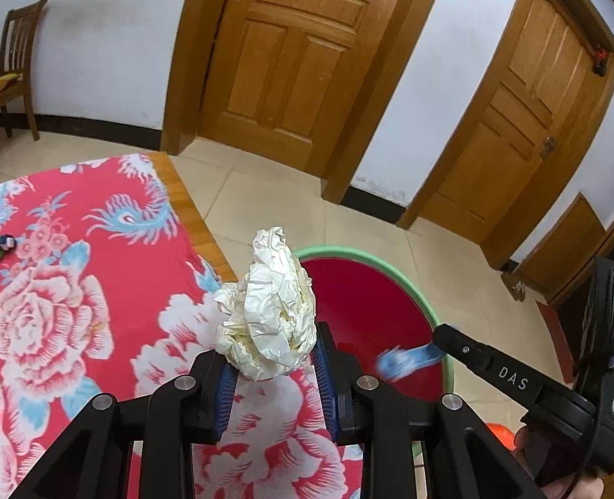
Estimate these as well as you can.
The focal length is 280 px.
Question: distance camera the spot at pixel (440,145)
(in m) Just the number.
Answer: 1.198

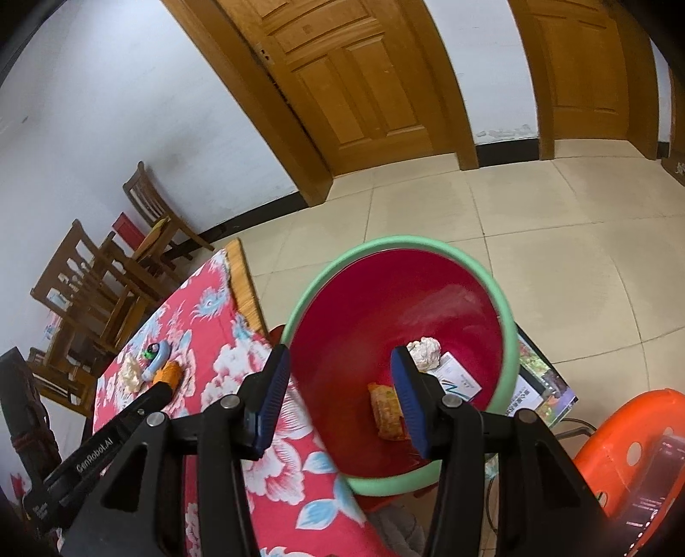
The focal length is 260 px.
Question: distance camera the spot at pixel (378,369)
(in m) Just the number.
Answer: 0.421

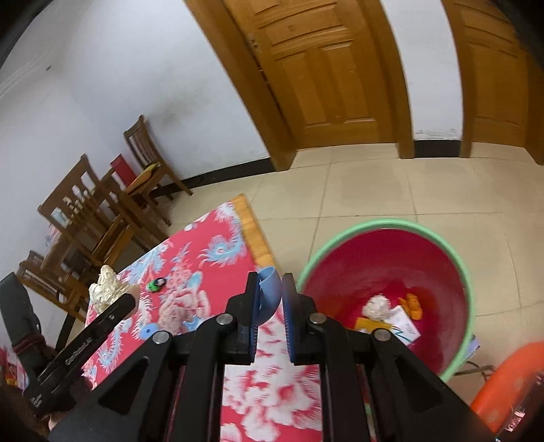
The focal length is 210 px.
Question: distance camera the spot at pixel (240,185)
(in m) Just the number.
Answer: 1.639

